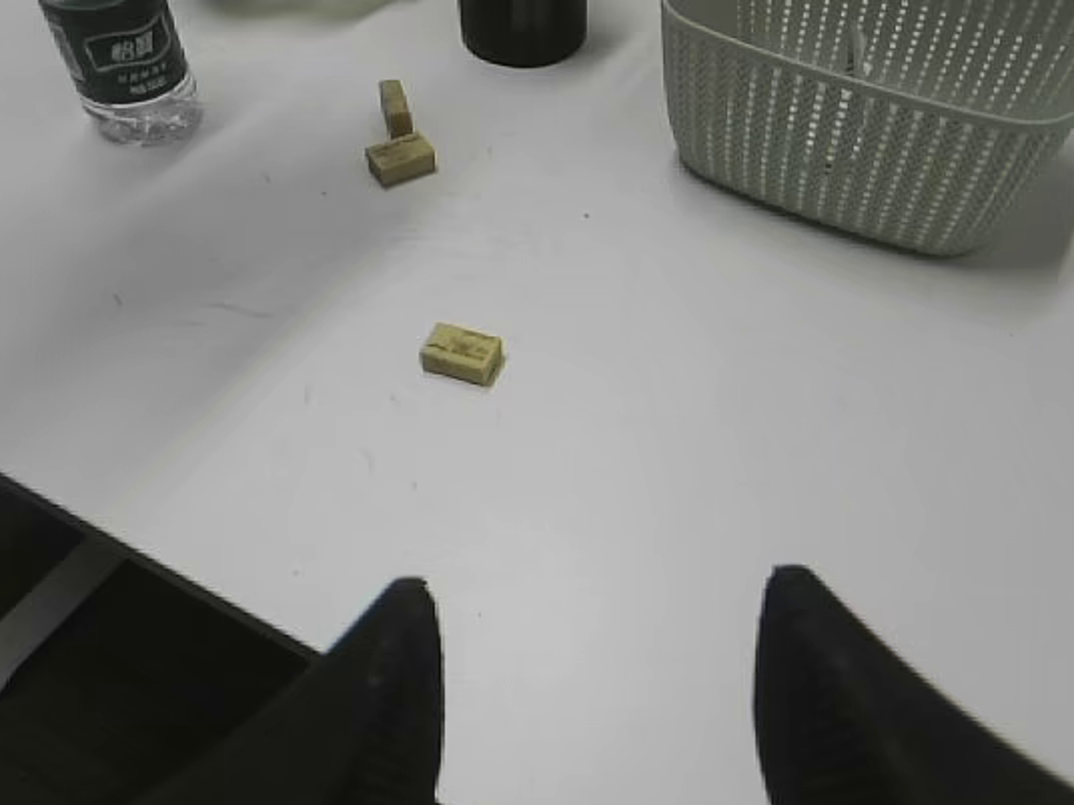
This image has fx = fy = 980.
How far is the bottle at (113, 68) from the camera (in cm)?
49.0
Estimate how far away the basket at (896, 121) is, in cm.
46.5
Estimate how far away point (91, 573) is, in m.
1.135
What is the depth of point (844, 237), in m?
0.508
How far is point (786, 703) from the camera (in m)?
0.107
